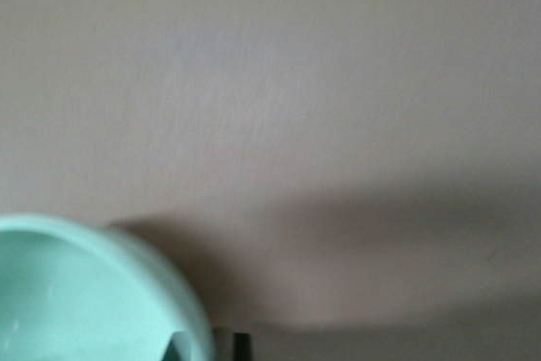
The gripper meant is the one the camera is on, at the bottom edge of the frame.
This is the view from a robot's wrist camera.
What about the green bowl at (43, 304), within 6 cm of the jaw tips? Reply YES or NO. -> NO
